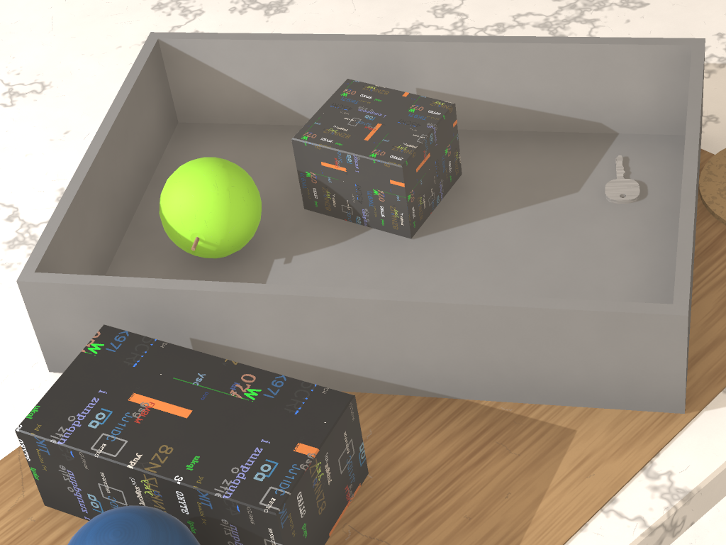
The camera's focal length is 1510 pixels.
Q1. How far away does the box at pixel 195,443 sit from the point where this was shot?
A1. 77.7 centimetres.

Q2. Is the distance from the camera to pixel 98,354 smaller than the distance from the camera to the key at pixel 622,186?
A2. Yes.

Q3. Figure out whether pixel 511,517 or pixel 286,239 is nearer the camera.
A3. Pixel 511,517.

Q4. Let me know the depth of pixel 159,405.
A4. 80.1 centimetres.

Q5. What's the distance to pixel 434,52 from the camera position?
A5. 101.4 centimetres.

